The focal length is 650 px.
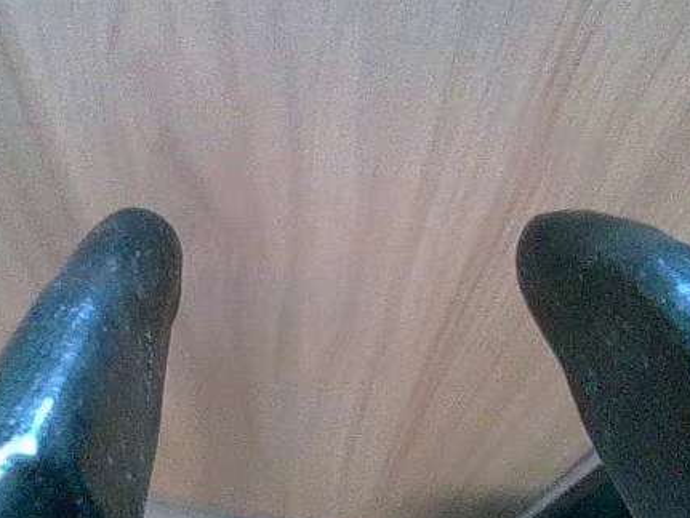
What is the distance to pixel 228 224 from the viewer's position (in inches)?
11.52

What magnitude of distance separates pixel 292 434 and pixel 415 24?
0.346 metres

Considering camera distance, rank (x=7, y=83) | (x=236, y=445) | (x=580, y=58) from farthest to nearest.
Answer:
(x=236, y=445)
(x=7, y=83)
(x=580, y=58)

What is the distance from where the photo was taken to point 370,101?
0.229 m

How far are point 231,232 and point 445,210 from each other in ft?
0.325

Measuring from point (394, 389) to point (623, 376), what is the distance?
1.068 feet

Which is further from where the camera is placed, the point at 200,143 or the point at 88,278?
the point at 200,143

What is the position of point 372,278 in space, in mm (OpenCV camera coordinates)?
(12, 9, 310)

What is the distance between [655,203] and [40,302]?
23.4cm

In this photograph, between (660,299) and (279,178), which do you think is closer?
(660,299)

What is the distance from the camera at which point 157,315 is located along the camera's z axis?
0.078 meters

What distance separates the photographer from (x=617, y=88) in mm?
213

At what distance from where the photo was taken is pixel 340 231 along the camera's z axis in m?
0.286

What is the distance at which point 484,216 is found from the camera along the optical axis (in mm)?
266

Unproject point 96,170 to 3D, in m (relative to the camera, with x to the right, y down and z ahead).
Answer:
(-0.110, -0.039, 0.276)

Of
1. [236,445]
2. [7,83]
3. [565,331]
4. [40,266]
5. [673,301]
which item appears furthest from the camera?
[236,445]

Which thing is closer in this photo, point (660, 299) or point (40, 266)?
point (660, 299)

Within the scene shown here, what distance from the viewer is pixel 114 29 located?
0.218 m

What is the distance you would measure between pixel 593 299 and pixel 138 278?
2.20 inches

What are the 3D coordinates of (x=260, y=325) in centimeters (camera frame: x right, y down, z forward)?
(-4.8, 3.7, 35.9)

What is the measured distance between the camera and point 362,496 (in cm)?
56.2

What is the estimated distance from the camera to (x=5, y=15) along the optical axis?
219mm

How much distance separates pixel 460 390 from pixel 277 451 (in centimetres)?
18.7
